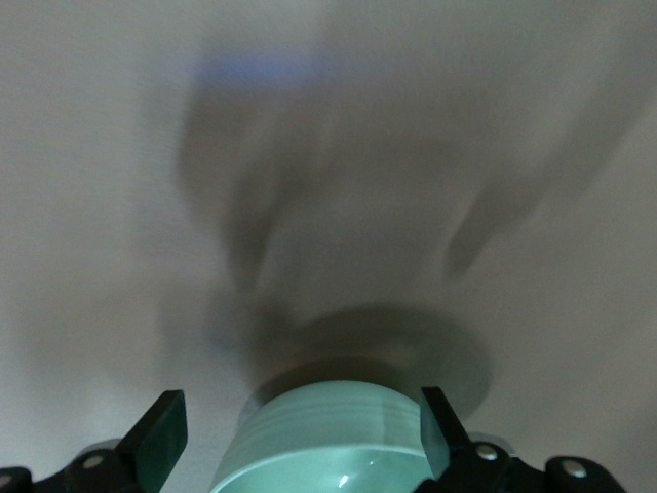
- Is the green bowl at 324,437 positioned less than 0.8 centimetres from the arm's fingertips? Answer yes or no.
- no
